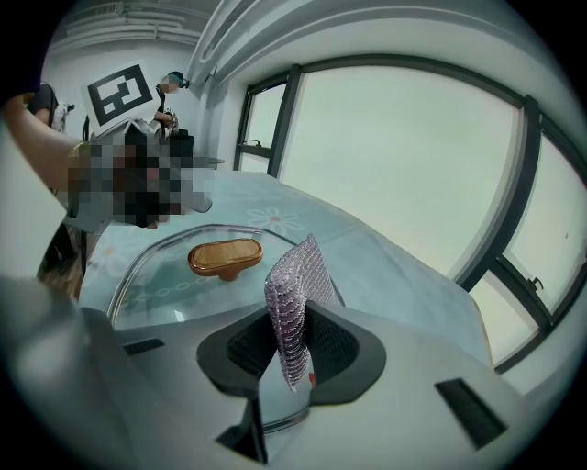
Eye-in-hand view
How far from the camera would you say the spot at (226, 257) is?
approx. 0.122 metres
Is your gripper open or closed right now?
Closed on an object
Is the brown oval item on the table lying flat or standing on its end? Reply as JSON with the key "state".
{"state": "lying flat"}
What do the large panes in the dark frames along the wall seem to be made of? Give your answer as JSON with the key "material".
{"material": "glass"}
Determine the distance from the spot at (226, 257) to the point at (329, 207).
approx. 0.556 metres
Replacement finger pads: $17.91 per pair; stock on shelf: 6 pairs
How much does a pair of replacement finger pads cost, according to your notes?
A pair of replacement finger pads costs $17.91.
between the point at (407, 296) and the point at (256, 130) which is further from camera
the point at (256, 130)
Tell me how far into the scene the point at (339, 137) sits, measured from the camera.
approx. 0.838 metres
